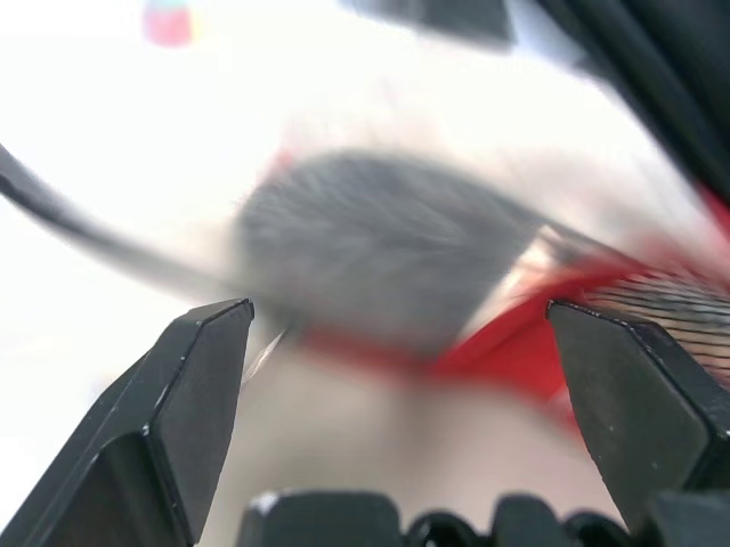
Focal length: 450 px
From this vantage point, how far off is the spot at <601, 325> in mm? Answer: About 83mm.
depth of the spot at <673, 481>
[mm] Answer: Approximately 64mm.
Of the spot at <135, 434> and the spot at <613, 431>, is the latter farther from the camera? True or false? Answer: true
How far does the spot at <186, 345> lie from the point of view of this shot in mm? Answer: Looks like 70mm.
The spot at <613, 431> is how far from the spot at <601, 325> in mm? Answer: It's about 19mm.
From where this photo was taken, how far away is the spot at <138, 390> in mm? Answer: That's 63mm.
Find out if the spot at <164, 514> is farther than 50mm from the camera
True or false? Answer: true
